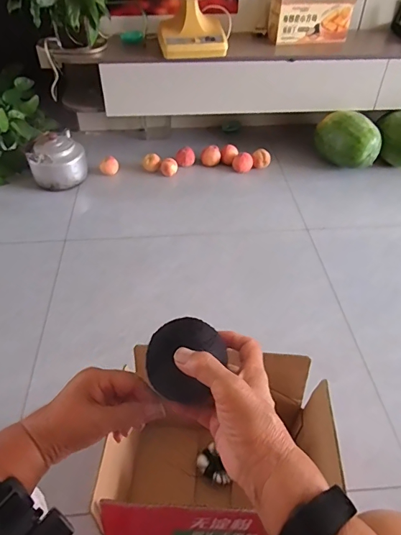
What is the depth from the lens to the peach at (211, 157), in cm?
162.4
